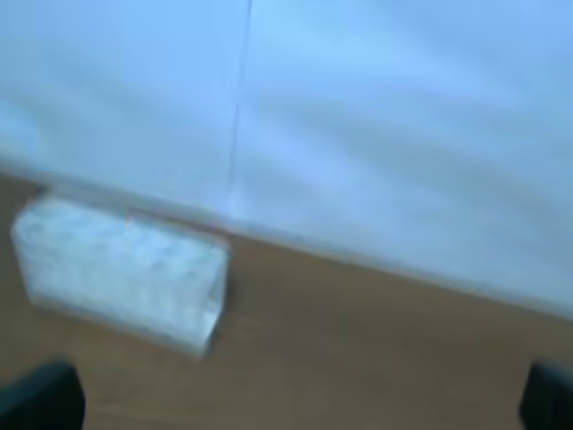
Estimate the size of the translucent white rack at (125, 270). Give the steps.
Physical size: about 19.2 cm
Opposite edges: (13, 234), (222, 301)
Size in pixels = sqrt((222 - 13)^2 + (301 - 234)^2) = 219 px
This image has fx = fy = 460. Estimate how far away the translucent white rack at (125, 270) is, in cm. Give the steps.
Depth = focal length * physical size / size in pixels = 460 * 19.2 / 219 = 40.3 cm
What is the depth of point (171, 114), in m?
0.52
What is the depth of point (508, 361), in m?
0.49
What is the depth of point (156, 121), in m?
0.53
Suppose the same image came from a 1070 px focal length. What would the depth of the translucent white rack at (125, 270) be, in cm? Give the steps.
Depth = focal length * physical size / size in pixels = 1070 * 19.2 / 219 = 93.8 cm
